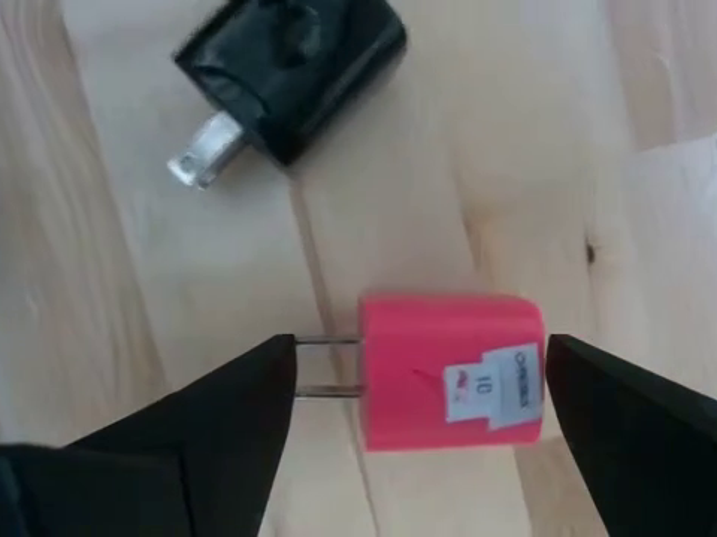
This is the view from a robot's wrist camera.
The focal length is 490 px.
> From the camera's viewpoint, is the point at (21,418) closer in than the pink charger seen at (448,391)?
nope
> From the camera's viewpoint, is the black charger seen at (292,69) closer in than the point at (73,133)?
yep
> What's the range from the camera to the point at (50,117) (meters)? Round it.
The camera is 0.12 m from the point at (50,117).
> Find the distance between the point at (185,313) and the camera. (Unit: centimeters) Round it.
Around 13 cm.
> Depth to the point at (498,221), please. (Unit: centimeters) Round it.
Estimated at 13 cm.
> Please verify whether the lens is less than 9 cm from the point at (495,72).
nope
